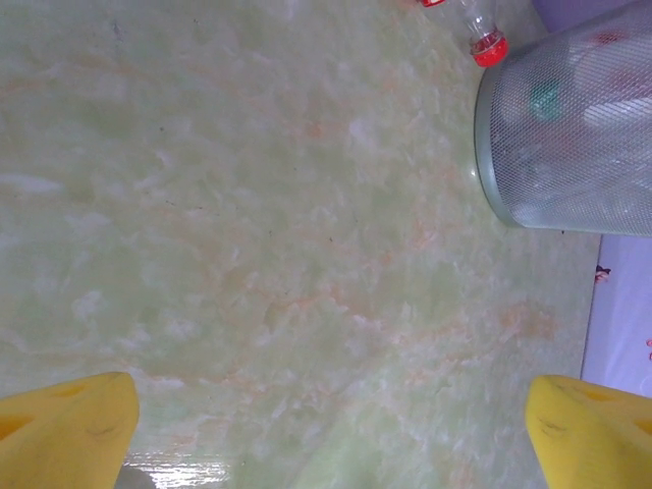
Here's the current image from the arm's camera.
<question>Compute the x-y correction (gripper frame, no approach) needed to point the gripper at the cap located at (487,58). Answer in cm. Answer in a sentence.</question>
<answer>The sideways and vertical offset from the gripper's axis to the cap located at (487,58) is 14.3 cm to the right and 4.3 cm up.</answer>
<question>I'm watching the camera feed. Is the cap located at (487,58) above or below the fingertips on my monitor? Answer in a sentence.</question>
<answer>The cap located at (487,58) appears above the fingertips in the image.</answer>
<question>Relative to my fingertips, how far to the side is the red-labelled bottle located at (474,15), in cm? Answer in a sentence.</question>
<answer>To line the gripper up with the red-labelled bottle located at (474,15), it needs to move 12.6 cm to the right.</answer>
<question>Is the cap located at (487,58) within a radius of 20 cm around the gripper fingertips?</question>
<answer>no</answer>
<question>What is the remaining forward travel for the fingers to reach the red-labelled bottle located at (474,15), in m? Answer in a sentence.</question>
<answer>The along-axis distance from the fingertips to the red-labelled bottle located at (474,15) works out to 0.348 m.</answer>
